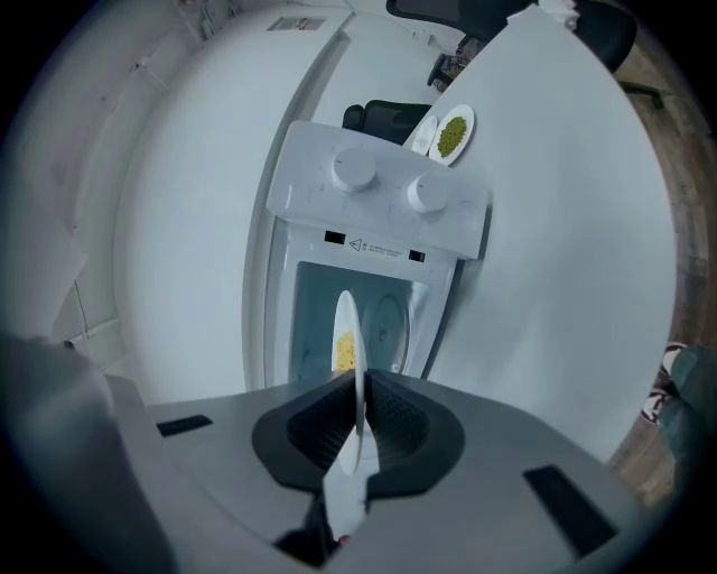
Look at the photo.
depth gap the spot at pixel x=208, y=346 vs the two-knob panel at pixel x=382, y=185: 852 mm.
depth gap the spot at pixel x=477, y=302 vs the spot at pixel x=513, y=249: 43 mm.
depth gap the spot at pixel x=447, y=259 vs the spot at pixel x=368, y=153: 86 mm.
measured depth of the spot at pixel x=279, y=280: 180 mm.
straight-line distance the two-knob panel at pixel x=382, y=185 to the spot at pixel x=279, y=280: 147 mm.
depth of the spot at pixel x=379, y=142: 135 mm.
